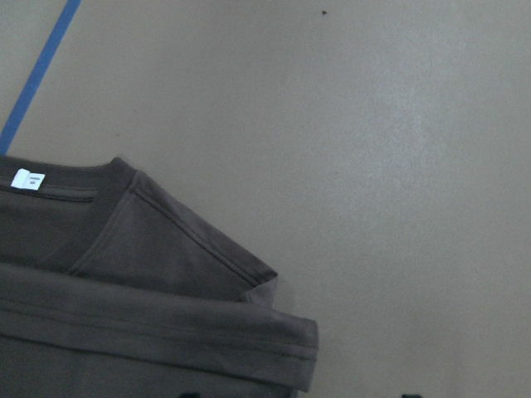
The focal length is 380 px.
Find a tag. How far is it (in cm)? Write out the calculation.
Location: (25, 180)
Opposite edges: (14, 176), (40, 183)
Size in pixels = √((40 - 14)² + (183 - 176)²) = 27 px
True size ≈ 1.8 cm
Depth = focal length · true size / size in pixels = 380 · 1.8 / 27 = 25.3 cm
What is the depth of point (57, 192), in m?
0.249
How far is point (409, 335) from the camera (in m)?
0.229
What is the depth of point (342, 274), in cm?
23.8
